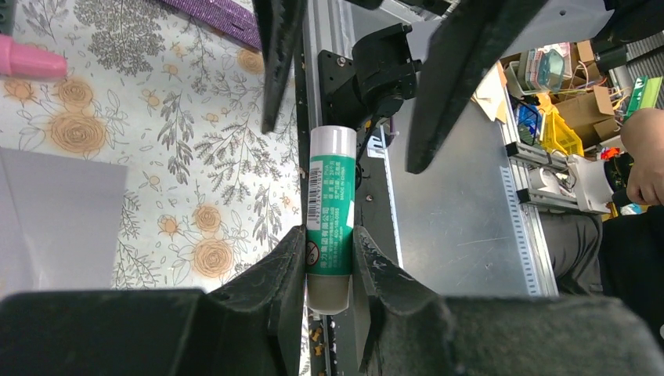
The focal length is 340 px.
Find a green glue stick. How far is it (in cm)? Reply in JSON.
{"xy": [330, 205], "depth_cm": 13.3}
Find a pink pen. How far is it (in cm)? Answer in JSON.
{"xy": [30, 62], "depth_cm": 28.8}
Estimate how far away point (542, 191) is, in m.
0.770
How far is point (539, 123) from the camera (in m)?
2.505
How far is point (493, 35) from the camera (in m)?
0.114
